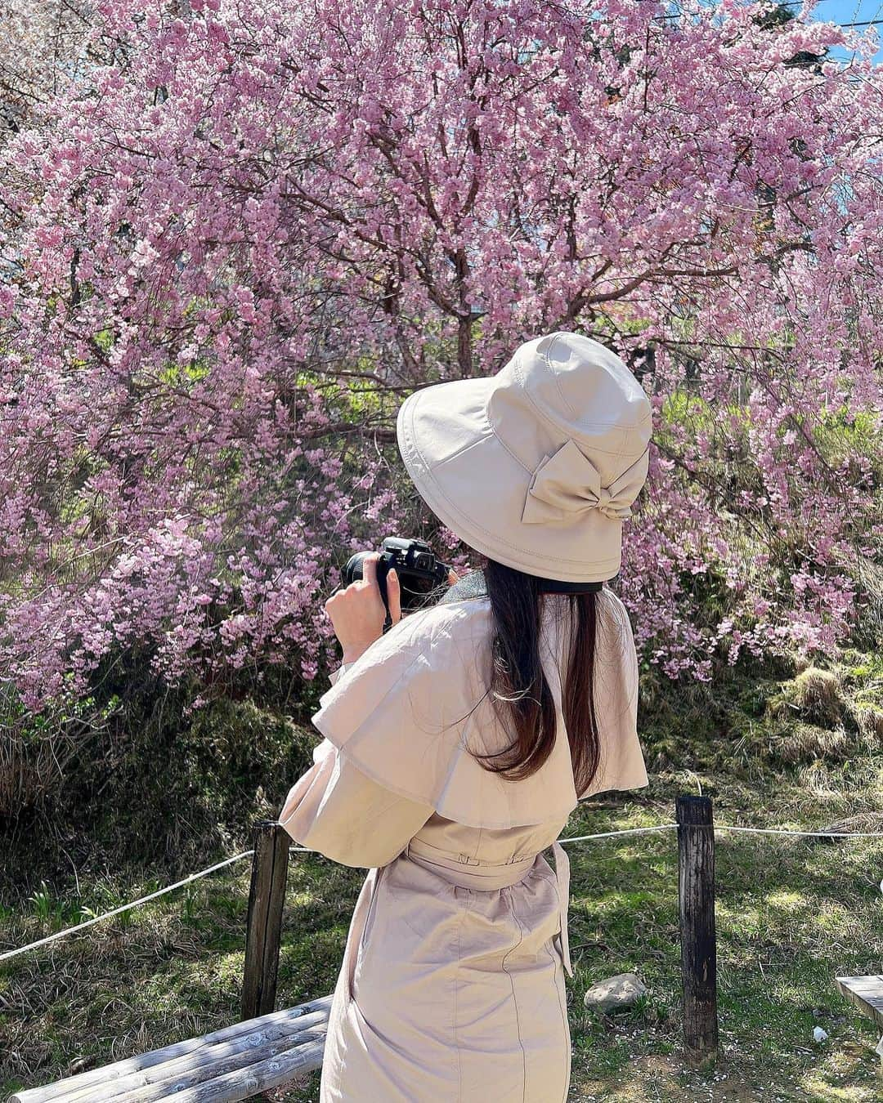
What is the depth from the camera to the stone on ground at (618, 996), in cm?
335.4
